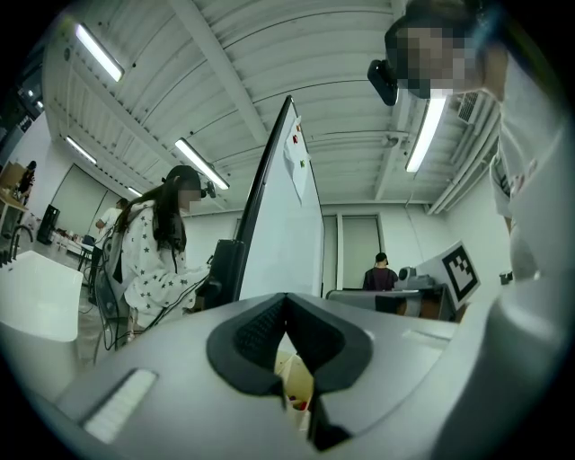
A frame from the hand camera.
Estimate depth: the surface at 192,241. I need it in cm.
It's roughly 320.2 centimeters from the lens.
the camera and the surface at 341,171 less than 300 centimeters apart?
yes
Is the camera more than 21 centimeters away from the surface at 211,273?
no
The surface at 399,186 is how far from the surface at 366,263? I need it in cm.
About 147.5 centimeters.
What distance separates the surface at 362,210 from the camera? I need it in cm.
Looks like 233.7 centimeters.
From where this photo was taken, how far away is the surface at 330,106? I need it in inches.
43.2 inches, roughly.
